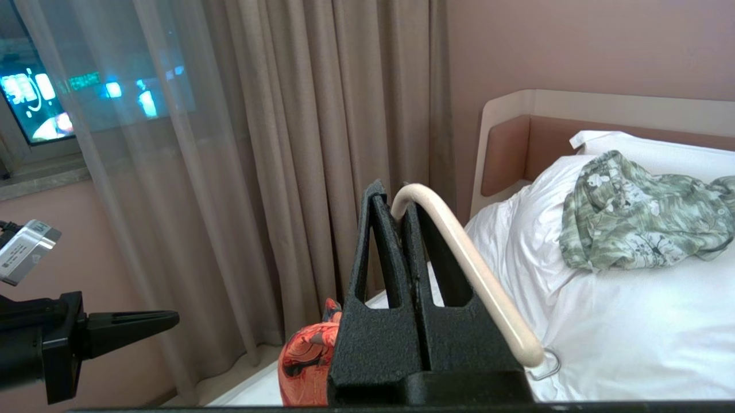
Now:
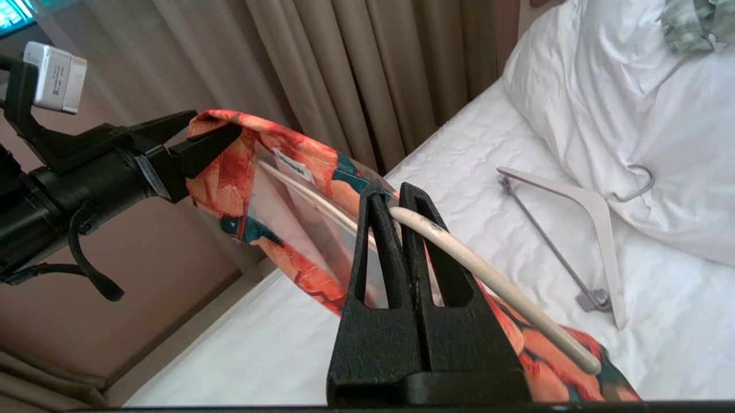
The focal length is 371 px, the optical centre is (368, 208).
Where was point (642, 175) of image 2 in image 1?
[551, 358]
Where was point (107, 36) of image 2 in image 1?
[129, 158]
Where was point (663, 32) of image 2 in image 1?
[560, 250]
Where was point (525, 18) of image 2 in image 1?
[476, 204]
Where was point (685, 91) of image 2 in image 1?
[577, 297]
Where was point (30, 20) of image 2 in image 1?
[71, 133]
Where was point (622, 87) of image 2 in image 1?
[535, 283]
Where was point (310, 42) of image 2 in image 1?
[299, 188]
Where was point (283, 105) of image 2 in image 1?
[262, 234]
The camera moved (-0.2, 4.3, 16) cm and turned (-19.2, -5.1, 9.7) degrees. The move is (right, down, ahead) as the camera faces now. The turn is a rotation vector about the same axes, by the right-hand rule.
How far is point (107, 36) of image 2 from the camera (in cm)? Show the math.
Same point in image 1: (129, 158)
Lens distortion: small
With the camera's turn undone = (129, 158) rotated by (19.2, 5.1, -9.7) degrees = (140, 69)
Parallax in x = 140 − 107 = 33 px
Pixels from centre = 140 − 368 = -228 px
Depth = (focal length × move right − pixels from centre × move ahead) ÷ parallax = (371 × (-0.2) − (-228) × 16) ÷ 33 = (-74.2 − (-3648)) ÷ 33 = 3573.8 ÷ 33 = 108.3 cm
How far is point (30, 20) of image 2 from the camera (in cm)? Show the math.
Same point in image 1: (71, 133)
Lens distortion: small
With the camera's turn undone = (71, 133) rotated by (19.2, 5.1, -9.7) degrees = (75, 54)
Parallax in x = 75 − 30 = 45 px
Pixels from centre = 75 − 368 = -293 px
Depth = (focal length × move right − pixels from centre × move ahead) ÷ parallax = (371 × (-0.2) − (-293) × 16) ÷ 45 = (-74.2 − (-4688)) ÷ 45 = 4613.8 ÷ 45 = 102.5 cm
